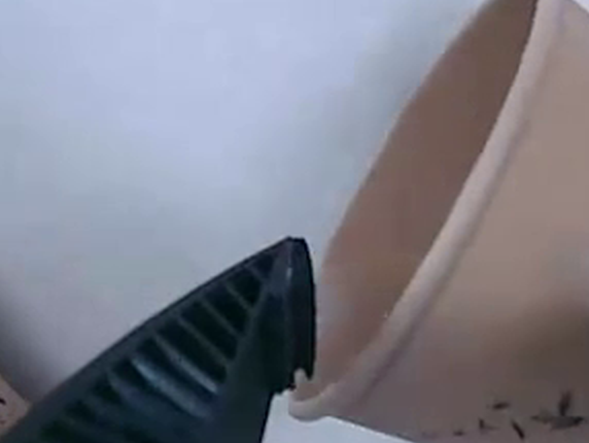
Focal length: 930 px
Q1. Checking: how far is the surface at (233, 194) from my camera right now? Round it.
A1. About 23 centimetres.

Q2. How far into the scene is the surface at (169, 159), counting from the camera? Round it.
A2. About 23 centimetres.

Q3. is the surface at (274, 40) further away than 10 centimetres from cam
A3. Yes.

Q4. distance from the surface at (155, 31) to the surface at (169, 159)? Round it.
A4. About 3 centimetres.

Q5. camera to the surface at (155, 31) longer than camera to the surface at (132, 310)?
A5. No.

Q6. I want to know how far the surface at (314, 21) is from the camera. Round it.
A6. About 20 centimetres.

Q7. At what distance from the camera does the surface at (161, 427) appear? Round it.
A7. About 10 centimetres.

